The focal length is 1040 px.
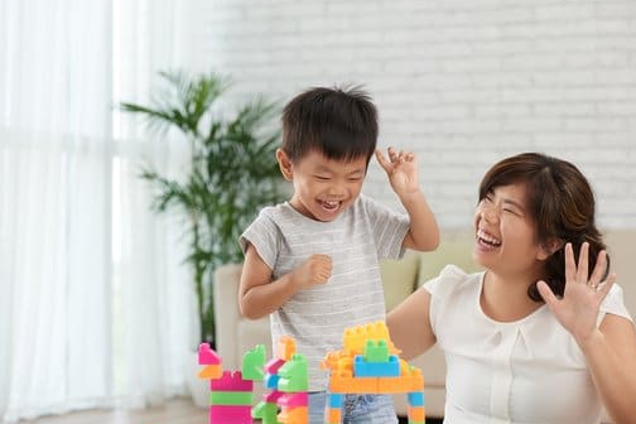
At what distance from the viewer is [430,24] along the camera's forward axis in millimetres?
5071

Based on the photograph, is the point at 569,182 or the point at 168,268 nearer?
the point at 569,182

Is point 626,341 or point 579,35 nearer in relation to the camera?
point 626,341

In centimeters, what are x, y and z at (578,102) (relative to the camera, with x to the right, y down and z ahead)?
(122, -51, 486)

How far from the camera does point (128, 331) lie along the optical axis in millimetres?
4829

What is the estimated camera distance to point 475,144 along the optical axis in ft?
16.4

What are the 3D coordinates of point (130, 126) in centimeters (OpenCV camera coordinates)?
(-87, -40, 485)

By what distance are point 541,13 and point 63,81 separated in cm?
223

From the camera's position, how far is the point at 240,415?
1409 mm

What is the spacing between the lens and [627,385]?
1.55 metres

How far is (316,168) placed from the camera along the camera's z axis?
181 centimetres

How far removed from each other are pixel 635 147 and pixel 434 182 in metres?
0.95

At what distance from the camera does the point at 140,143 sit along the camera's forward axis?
4.91 metres

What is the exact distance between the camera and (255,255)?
1885 millimetres

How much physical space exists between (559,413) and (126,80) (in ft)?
11.6

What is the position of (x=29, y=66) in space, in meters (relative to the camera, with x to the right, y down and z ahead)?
(-1.18, -0.60, 4.27)

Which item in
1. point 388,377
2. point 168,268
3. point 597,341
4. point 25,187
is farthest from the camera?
point 168,268

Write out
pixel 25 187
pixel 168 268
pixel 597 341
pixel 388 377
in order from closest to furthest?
pixel 388 377, pixel 597 341, pixel 25 187, pixel 168 268

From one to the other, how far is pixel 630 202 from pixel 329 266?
337cm

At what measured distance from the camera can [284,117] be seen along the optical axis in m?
1.88

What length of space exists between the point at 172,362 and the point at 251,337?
0.93 m

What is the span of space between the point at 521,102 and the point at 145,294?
1992 mm
